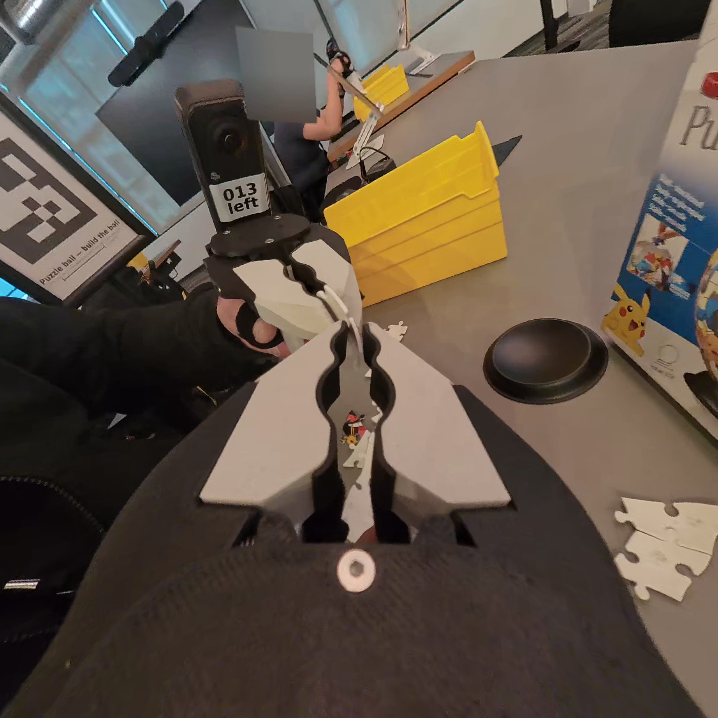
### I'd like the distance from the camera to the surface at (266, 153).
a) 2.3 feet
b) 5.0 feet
b)

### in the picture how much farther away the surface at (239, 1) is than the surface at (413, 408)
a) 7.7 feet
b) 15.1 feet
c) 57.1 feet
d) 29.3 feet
a)

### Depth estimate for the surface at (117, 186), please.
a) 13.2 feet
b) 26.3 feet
a)

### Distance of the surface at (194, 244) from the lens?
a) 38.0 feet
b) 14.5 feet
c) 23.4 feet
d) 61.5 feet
b)

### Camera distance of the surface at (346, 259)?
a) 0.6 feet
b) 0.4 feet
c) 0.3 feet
a)

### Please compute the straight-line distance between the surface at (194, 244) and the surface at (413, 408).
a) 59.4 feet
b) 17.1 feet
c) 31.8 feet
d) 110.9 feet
b)

